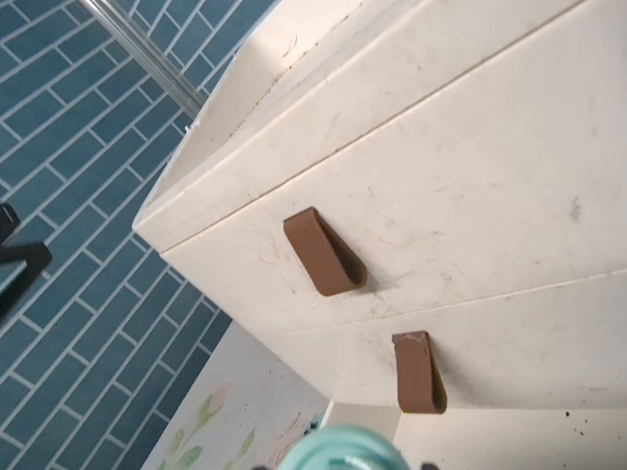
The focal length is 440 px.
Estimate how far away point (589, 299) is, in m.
0.153
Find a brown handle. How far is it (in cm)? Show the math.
Location: (335, 269)
Opposite edges: (302, 211), (348, 290)
Size in the image = √((348 - 302)² + (290 - 211)²) = 91 px
Real size ≈ 3.6 cm
Depth = focal length × real size / size in the image = 440 × 3.6 / 91 = 17.4 cm
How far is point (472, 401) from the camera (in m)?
0.230
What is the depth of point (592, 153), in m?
0.118
